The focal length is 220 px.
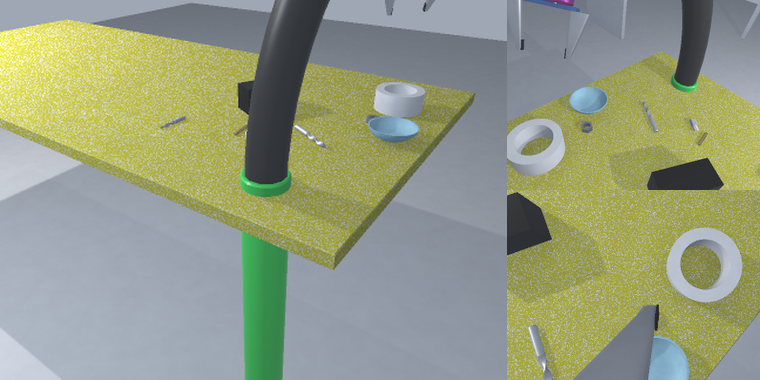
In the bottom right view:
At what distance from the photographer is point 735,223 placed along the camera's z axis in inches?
13.77

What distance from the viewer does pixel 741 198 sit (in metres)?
0.35

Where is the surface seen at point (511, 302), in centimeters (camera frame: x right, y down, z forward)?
(-19.1, 2.5, 38.9)

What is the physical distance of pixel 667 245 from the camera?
0.36 metres

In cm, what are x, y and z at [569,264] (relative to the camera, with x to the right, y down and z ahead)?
(-10.3, -3.7, 38.0)

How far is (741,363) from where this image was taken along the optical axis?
99.7 centimetres

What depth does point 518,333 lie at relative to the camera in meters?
0.39

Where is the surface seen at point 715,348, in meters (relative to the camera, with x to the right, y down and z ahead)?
(0.137, 0.104, 0.352)

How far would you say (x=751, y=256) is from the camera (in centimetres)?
34.6

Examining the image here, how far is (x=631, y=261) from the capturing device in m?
0.37

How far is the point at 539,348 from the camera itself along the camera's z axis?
0.37m

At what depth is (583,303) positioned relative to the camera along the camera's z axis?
377 mm
